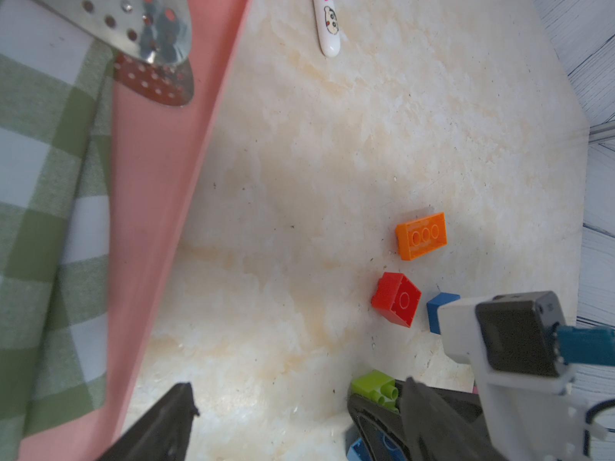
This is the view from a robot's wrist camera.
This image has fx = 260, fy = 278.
Tell me if the spot at (468, 77) is farther away than the spot at (129, 176). Yes or no?

yes

Depth estimate for the spot at (42, 28), please.

9.7 cm

Tell me how far it is between the spot at (42, 28) and the spot at (239, 356).

16.7 cm

Checking: how far is the spot at (12, 312) from the spot at (73, 388)?

3.7 cm

Checking: how far is the spot at (12, 312) from my camera right now?

8.7 cm

Is the spot at (73, 388) or is the spot at (394, 315) the farther one from the camera?

the spot at (394, 315)

i need the depth for the spot at (239, 356)

15.4 cm

Estimate the real-world distance between the spot at (129, 176) and the spot at (394, 315).

19.8 cm

